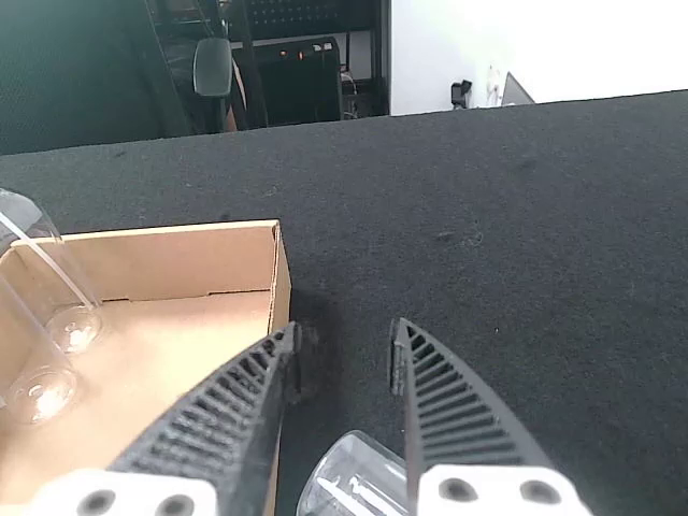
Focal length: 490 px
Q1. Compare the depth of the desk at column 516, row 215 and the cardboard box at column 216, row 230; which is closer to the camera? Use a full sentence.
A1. Between the desk at column 516, row 215 and the cardboard box at column 216, row 230, the one closer to the camera is the cardboard box.

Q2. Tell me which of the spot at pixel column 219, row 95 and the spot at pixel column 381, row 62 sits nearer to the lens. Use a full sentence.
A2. The nearer to the camera, of the spot at pixel column 219, row 95 and the spot at pixel column 381, row 62, is the spot at pixel column 219, row 95.

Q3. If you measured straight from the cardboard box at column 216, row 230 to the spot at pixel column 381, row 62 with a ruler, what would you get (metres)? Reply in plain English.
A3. Straight-line distance, the cardboard box at column 216, row 230 to the spot at pixel column 381, row 62: 1.697 metres.

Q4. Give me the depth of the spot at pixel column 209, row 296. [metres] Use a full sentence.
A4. From the viewpoint of this photo, the spot at pixel column 209, row 296 is 0.297 metres away.

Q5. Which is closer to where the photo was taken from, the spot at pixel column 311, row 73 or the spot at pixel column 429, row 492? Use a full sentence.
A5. Of the spot at pixel column 311, row 73 and the spot at pixel column 429, row 492, the lower depth value goes to the spot at pixel column 429, row 492.

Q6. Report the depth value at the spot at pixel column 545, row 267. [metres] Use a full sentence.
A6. In camera coordinates, the spot at pixel column 545, row 267 has a depth of 0.290 metres.

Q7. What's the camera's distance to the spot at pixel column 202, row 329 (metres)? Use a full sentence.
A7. In this image, the depth of the spot at pixel column 202, row 329 is roughly 0.278 metres.

